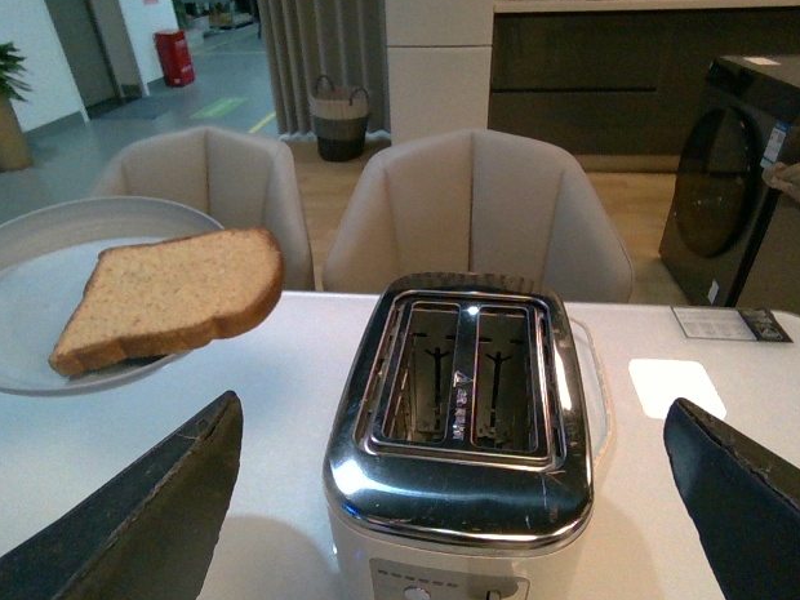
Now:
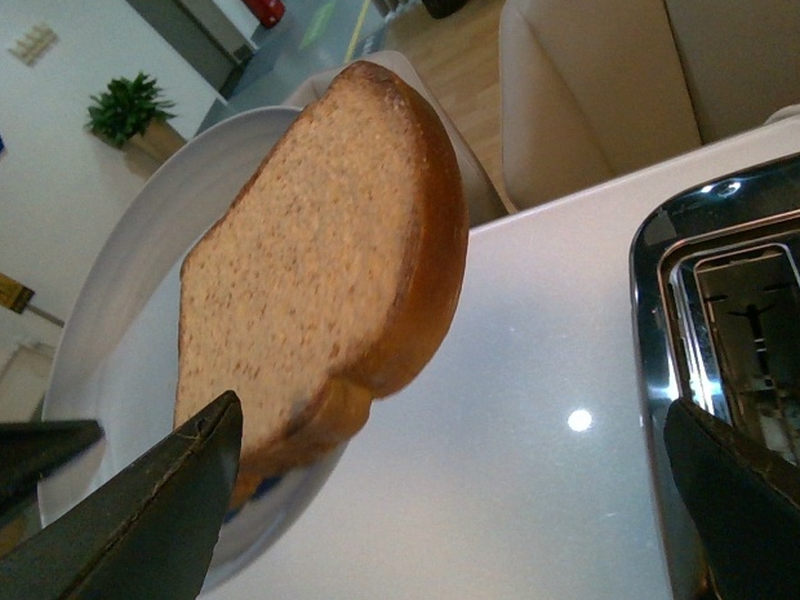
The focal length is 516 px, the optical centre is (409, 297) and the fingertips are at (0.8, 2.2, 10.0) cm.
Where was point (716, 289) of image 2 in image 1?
[421, 328]
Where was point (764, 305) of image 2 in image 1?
[444, 350]
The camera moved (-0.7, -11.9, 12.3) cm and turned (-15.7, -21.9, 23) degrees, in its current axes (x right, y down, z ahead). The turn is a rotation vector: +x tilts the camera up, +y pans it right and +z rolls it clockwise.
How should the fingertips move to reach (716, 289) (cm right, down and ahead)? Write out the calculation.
In image 1: (421, 328)
Lens distortion: small
Corrected for the turn = (421, 328) rotated by (15.7, 21.9, -23) degrees = (611, 132)
Parallax in y = 132 - 289 = -157 px
Pixels from centre = 132 - 297 = -165 px
Depth = (focal length * move down - pixels from centre * move ahead) / parallax = (516 * (-11.9) - (-165) * 12.3) / (-157) = (-6140.4 - (-2029.5)) / (-157) = -4110.9 / (-157) = 26.2 cm
Right of the camera = (x - centre x) * depth / focal length = (716 - 409) * 26.2 / 516 = 15.6 cm
Down from the camera = (y - centre y) * depth / focal length = (289 - 297) * 26.2 / 516 = -0.4 cm
From the fingertips = (right, down, depth) - fingertips = (15.6, -0.4, 26.2) - (0.8, 2.2, 10.0) = (14.8, -2.6, 16.2) cm
Between the fingers? no
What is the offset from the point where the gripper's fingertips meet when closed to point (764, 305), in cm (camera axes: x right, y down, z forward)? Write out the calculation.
In image 1: (444, 350)
Lens distortion: small
Corrected for the turn = (444, 350) rotated by (15.7, 21.9, -23) degrees = (646, 144)
Parallax in y = 144 - 305 = -161 px
Pixels from centre = 144 - 297 = -153 px
Depth = (focal length * move down - pixels from centre * move ahead) / parallax = (516 * (-11.9) - (-153) * 12.3) / (-161) = (-6140.4 - (-1881.9)) / (-161) = -4258.5 / (-161) = 26.5 cm
Right of the camera ≈ 18.4 cm
Down from the camera ≈ 0.4 cm
From the fingertips = (right, down, depth) - fingertips = (18.4, 0.4, 26.5) - (0.8, 2.2, 10.0) = (17.6, -1.8, 16.5) cm
Between the fingers? no
